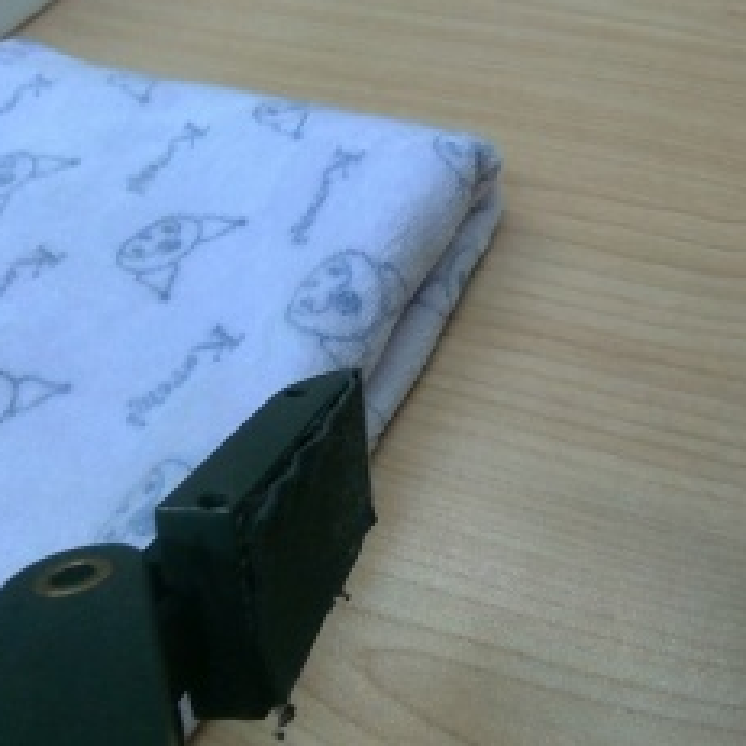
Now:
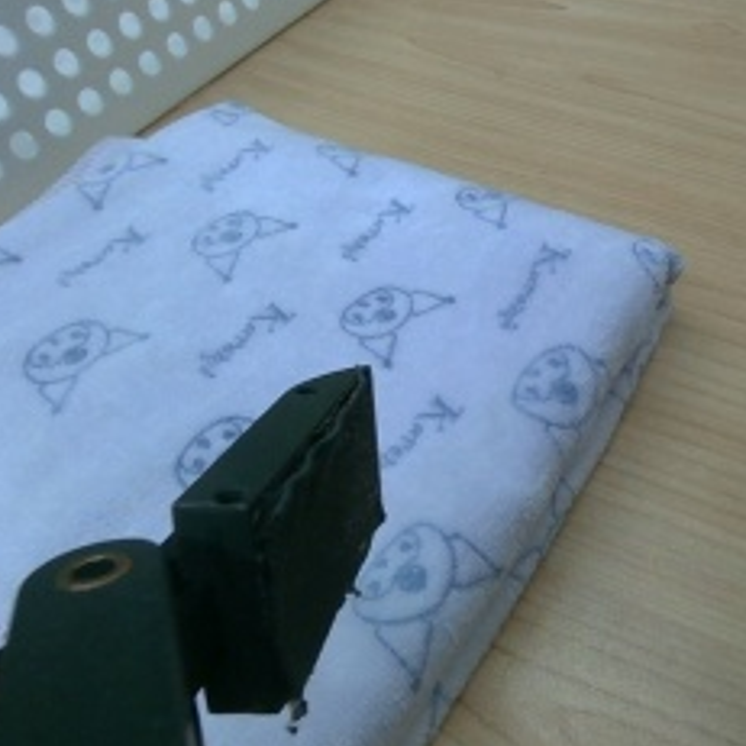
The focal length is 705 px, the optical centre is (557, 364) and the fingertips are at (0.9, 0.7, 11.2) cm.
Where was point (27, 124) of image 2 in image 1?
out of view
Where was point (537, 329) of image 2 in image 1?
[324, 238]
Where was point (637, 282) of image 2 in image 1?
[436, 177]
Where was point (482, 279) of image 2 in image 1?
[275, 195]
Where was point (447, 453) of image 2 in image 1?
[217, 383]
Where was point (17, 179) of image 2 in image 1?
out of view
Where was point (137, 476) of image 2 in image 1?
out of view
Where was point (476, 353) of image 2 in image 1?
[264, 274]
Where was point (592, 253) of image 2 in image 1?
[387, 151]
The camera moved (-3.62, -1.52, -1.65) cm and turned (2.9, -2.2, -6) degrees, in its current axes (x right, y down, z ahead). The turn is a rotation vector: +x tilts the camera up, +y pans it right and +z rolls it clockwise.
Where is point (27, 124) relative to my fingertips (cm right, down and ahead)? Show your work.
Match in image 1: out of view, so can't triangulate
Depth: about 24.8 cm
Right of the camera: about -18.9 cm
Down from the camera: about -8.5 cm
Offset = (right, down, depth) - fingertips = (-18.9, -8.5, 24.8) - (0.9, 0.7, 11.2) = (-19.8, -9.2, 13.6) cm
Between the fingers? no
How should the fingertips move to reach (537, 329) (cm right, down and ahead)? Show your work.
Match in image 1: (324, 238)
Lens distortion: small
With the camera's turn undone = (324, 238) rotated by (-2.9, 2.2, 6) degrees = (368, 254)
Parallax in x = 368 - 537 = -169 px
Pixels from centre = 368 - 557 = -189 px
Depth = (focal length * move right - pixels from centre * move ahead) / parallax = (705 * (-3.62) - (-189) * (-1.65)) / (-169) = (-2552.1 - 311.85) / (-169) = -2863.95 / (-169) = 16.9 cm
Right of the camera = (x - centre x) * depth / focal length = (537 - 557) * 16.9 / 705 = -0.5 cm
Down from the camera = (y - centre y) * depth / focal length = (329 - 364) * 16.9 / 705 = -0.8 cm
Offset = (right, down, depth) - fingertips = (-0.5, -0.8, 16.9) - (0.9, 0.7, 11.2) = (-1.4, -1.5, 5.7) cm
Between the fingers? no
